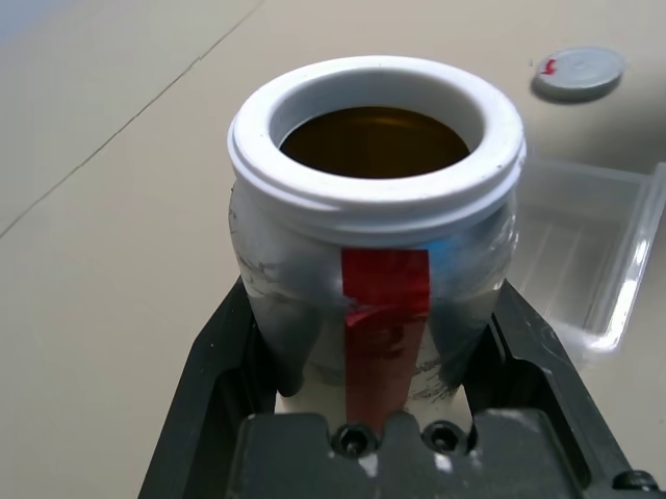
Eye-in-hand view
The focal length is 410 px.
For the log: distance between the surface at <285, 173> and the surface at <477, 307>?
About 1.6 inches.
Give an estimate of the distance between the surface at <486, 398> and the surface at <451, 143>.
About 2.1 inches.
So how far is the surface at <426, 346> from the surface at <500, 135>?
About 1.5 inches.
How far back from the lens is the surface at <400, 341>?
About 2.8 inches.
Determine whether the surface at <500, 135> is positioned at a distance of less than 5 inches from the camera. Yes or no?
Yes.
